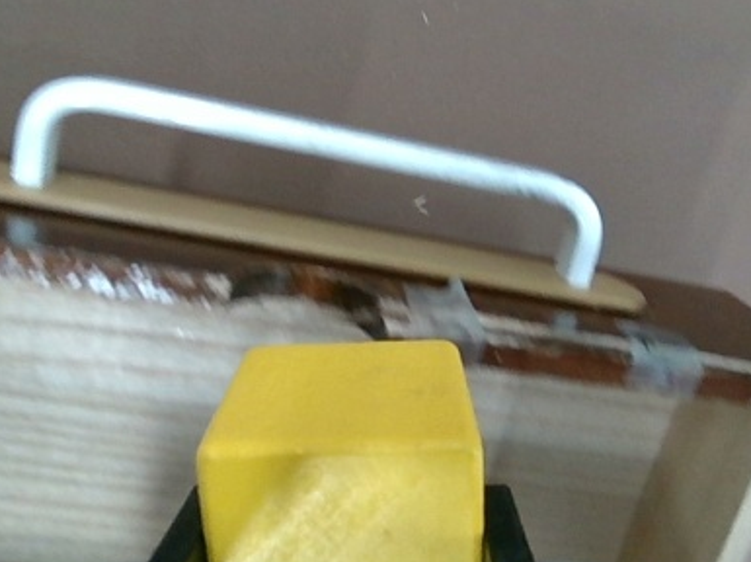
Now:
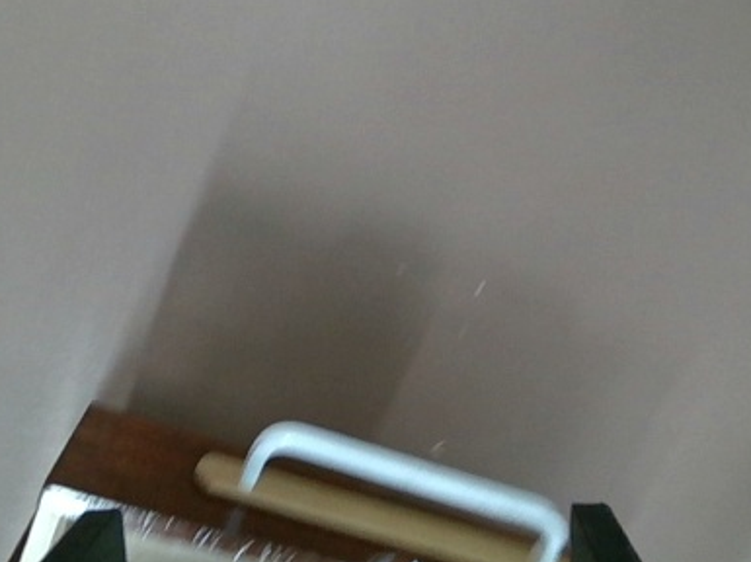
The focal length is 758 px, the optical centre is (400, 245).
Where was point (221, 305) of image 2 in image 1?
[61, 24]
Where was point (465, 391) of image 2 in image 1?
[444, 113]
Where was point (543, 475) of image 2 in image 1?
hidden
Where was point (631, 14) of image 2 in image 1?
out of view
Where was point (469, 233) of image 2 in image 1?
out of view
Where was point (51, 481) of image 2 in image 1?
out of view
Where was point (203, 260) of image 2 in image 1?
out of view
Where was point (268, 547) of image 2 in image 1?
[30, 252]
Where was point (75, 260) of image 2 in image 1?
out of view
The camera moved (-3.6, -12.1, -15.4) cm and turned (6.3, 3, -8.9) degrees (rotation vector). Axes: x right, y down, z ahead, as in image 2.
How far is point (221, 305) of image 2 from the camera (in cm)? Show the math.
In image 1: (61, 24)
Lens distortion: small
Corrected for the turn = (61, 24) rotated by (-6.3, -3, 8.9) degrees = (55, 56)
Parallax in y = 56 - 305 = -249 px
Pixels from centre = 56 - 245 = -189 px
Depth = (focal length × move down - pixels from centre × move ahead) / parallax = (758 × (-12.1) - (-189) × (-15.4)) / (-249) = (-9171.8 - 2910.6) / (-249) = -12082.4 / (-249) = 48.5 cm
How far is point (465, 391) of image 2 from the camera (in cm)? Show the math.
In image 1: (444, 113)
Lens distortion: small
Corrected for the turn = (444, 113) rotated by (-6.3, -3, 8.9) degrees = (417, 203)
Parallax in y = 203 - 391 = -188 px
Pixels from centre = 203 - 245 = -42 px
Depth = (focal length × move down - pixels from centre × move ahead) / parallax = (758 × (-12.1) - (-42) × (-15.4)) / (-188) = (-9171.8 - 646.8) / (-188) = -9818.6 / (-188) = 52.2 cm
